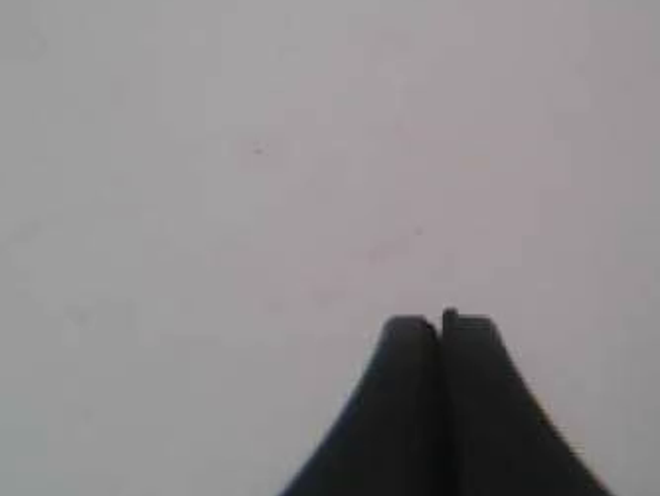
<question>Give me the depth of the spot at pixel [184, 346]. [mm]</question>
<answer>Estimated at 279 millimetres.</answer>
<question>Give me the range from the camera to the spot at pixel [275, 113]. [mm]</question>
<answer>It's 336 millimetres away.</answer>
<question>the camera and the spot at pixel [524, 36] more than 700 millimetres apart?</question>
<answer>no</answer>
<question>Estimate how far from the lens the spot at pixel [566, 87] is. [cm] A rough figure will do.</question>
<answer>The spot at pixel [566, 87] sits about 32 centimetres away.</answer>
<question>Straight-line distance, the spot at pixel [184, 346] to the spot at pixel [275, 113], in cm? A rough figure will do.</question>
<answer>About 10 centimetres apart.</answer>
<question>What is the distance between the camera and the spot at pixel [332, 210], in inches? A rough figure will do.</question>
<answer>Maybe 12 inches.</answer>
